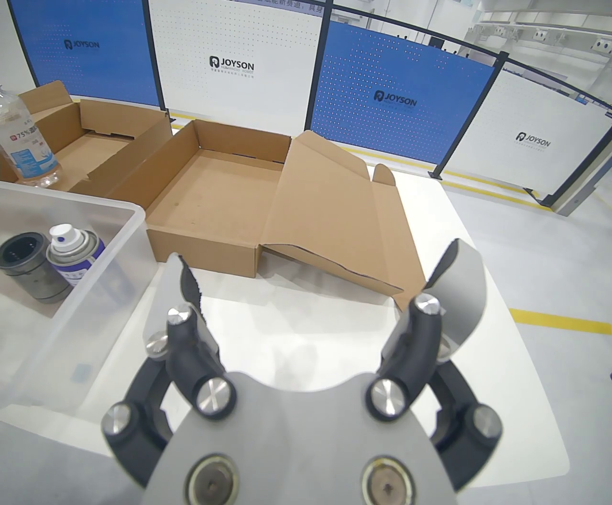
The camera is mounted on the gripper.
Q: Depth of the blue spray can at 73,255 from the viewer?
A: 0.19 m.
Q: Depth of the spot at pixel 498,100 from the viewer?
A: 1.86 m.
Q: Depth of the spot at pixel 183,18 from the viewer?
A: 1.73 m.
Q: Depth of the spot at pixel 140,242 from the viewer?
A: 0.24 m.
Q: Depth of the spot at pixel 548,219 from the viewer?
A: 2.15 m.
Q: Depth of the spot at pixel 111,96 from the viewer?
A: 2.24 m.
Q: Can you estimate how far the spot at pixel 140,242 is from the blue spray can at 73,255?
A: 0.06 m.
